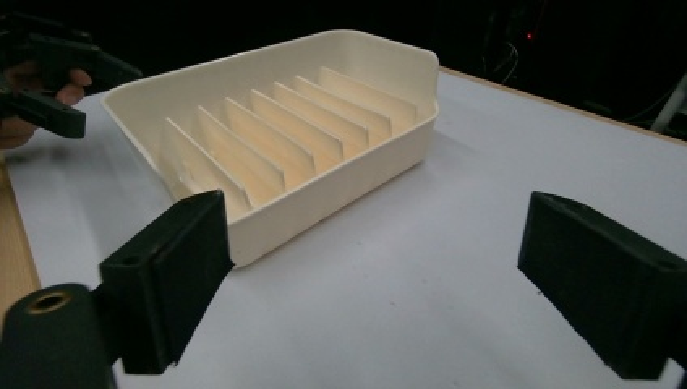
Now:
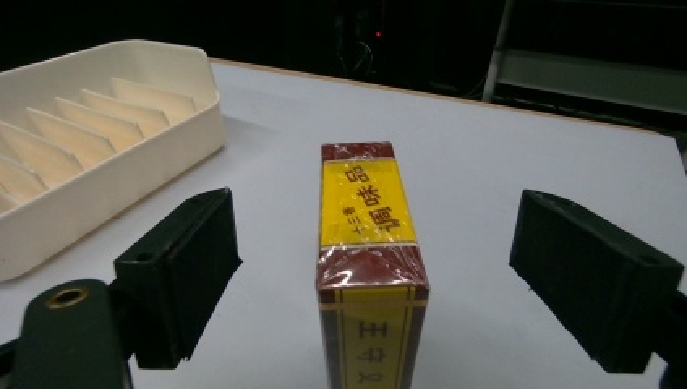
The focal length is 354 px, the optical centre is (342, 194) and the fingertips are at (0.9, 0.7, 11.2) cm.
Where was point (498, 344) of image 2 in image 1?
out of view
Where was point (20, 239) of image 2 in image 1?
[255, 235]
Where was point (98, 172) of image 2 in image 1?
[327, 177]
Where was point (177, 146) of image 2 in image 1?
[390, 157]
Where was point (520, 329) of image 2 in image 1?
out of view
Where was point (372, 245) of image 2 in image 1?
out of view
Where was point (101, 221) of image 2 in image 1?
[311, 223]
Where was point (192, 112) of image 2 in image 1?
[412, 122]
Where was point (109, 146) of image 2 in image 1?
[340, 151]
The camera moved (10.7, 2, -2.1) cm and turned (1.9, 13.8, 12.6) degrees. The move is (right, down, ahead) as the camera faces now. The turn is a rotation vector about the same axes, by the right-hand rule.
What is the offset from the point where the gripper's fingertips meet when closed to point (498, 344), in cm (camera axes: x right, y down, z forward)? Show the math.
In image 1: out of view, so can't triangulate
Depth ~ 18.9 cm
Right of the camera = (x - centre x) * depth / focal length = (498 - 342) * 18.9 / 354 = 8.3 cm
Down from the camera = (y - centre y) * depth / focal length = (344 - 194) * 18.9 / 354 = 8.0 cm
Offset = (right, down, depth) - fingertips = (8.3, 8.0, 18.9) - (0.9, 0.7, 11.2) = (7.4, 7.3, 7.7) cm
Is that point where the fingertips would close? no
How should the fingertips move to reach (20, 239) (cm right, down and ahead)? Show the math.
In image 1: (255, 235)
Lens distortion: small
Corrected for the turn = (255, 235) rotated by (-1.9, -13.8, -12.6) degrees = (171, 281)
Disparity in x = 171 - 20 = 151 px
Pixels from centre = 171 - 342 = -171 px
Depth = (focal length * move right - pixels from centre * move ahead) / disparity = (354 * 10.7 - (-171) * (-2.1)) / 151 = (3787.8 - 359.1) / 151 = 3428.7 / 151 = 22.7 cm
Right of the camera ~ -20.9 cm
Down from the camera ~ 2.9 cm
Offset = (right, down, depth) - fingertips = (-20.9, 2.9, 22.7) - (0.9, 0.7, 11.2) = (-21.8, 2.2, 11.5) cm
Is that point where the fingertips would close? no
